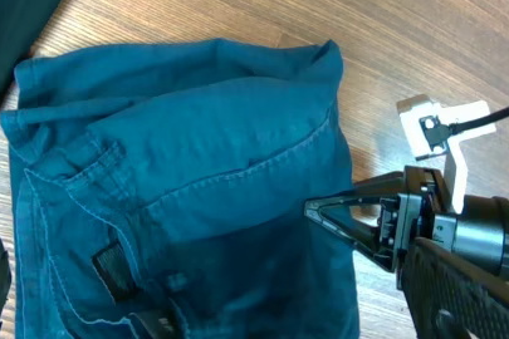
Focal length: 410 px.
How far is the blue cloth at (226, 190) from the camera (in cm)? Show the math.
Real span ~ 25.7 cm
Opposite edges: (14, 199), (351, 185)
Span in the image = sqrt((351 - 14)**2 + (199 - 185)**2) = 337 px
Depth = focal length * real span / span in the image = 410 * 25.7 / 337 = 31.3 cm
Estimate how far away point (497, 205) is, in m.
0.27
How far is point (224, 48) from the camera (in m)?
0.32
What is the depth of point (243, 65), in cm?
32.3
